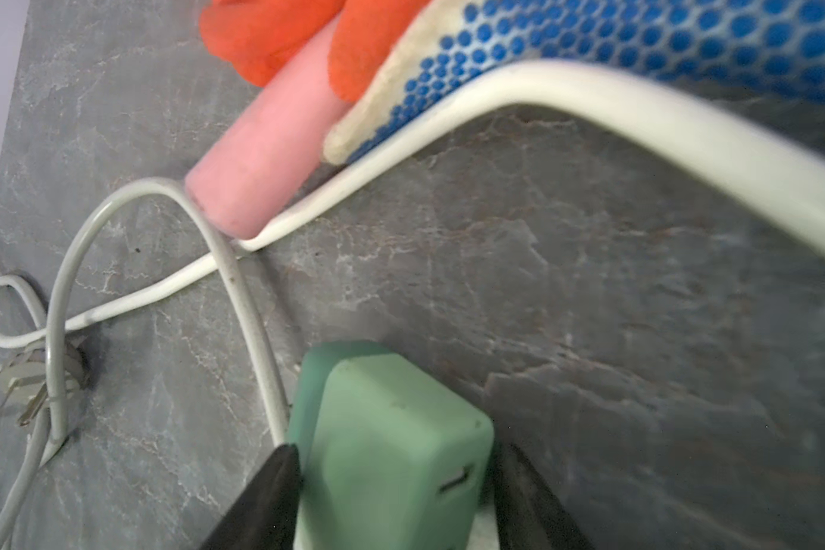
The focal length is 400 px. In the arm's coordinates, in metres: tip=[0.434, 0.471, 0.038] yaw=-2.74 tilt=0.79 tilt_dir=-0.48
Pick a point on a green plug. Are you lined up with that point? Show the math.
Green plug: at (391, 438)
Where the gripper would land, going straight down: (390, 468)
Offset right in the image ≈ 0.008 m
Offset up in the image ≈ 0.011 m
Image right, in the arm's axes = (cos(yaw), sin(yaw)) = (cos(-2.74), sin(-2.74)) = (-0.920, -0.391)
Image up, in the arm's axes = (-sin(yaw), cos(yaw)) = (0.391, -0.920)
Move = offset right · image right + offset up · image up = 0.008 · (-0.920, -0.391) + 0.011 · (0.391, -0.920) = (-0.003, -0.013) m
Goal = tip + move = (0.434, 0.471) + (-0.003, -0.013) = (0.431, 0.458) m
Length of the move = √((-0.003)² + (-0.013)²) = 0.013 m
Lined up (within 0.02 m)? 0.013 < 0.02, so yes
